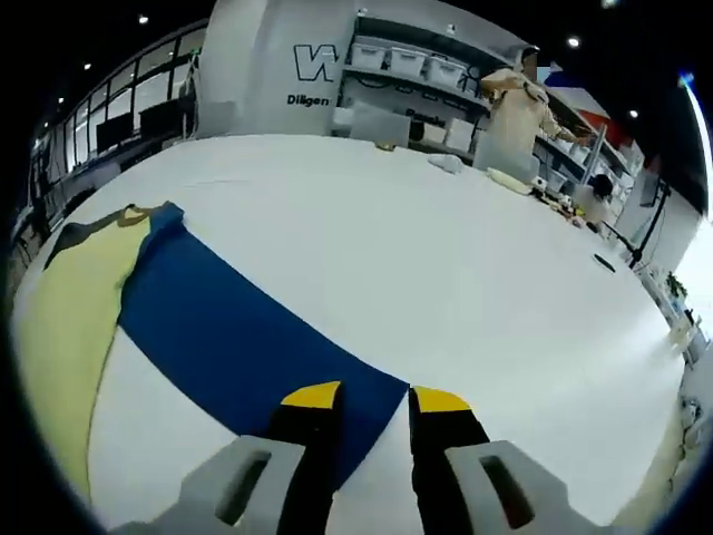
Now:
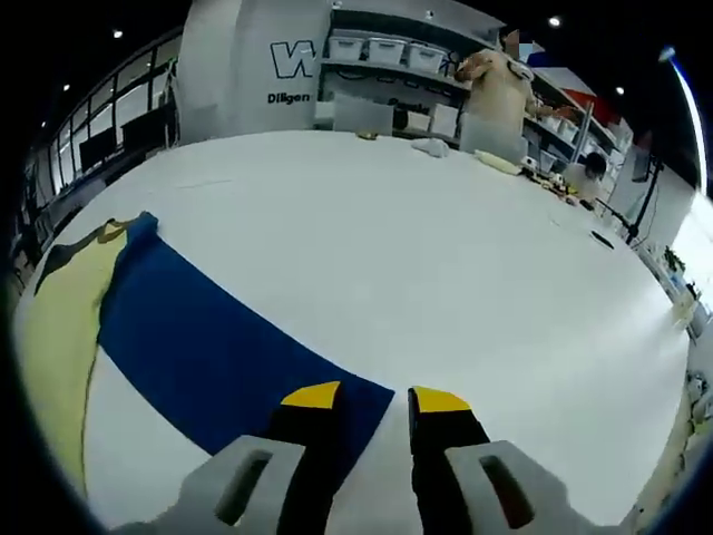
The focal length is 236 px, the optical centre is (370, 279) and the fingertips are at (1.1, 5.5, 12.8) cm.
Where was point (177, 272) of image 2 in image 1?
[205, 264]
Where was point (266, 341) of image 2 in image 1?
[296, 335]
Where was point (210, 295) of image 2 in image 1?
[238, 288]
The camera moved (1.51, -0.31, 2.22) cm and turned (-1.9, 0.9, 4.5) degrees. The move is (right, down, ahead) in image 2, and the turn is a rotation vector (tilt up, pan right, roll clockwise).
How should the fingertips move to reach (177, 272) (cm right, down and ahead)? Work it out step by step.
In image 1: (205, 264)
Lens distortion: too large to triangulate
Depth by eye ~ 17.5 cm
Right of the camera ~ -19.0 cm
Down from the camera ~ -0.7 cm
Offset = (right, down, depth) - fingertips = (-19.0, -0.7, 17.5) - (1.1, 5.5, 12.8) = (-20.1, -6.2, 4.7) cm
Between the fingers? no
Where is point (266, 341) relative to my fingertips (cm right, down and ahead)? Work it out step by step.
In image 1: (296, 335)
Lens distortion: too large to triangulate
Depth by eye ~ 14.6 cm
Right of the camera ~ -7.1 cm
Down from the camera ~ 4.3 cm
Offset = (right, down, depth) - fingertips = (-7.1, 4.3, 14.6) - (1.1, 5.5, 12.8) = (-8.2, -1.2, 1.8) cm
Between the fingers? no
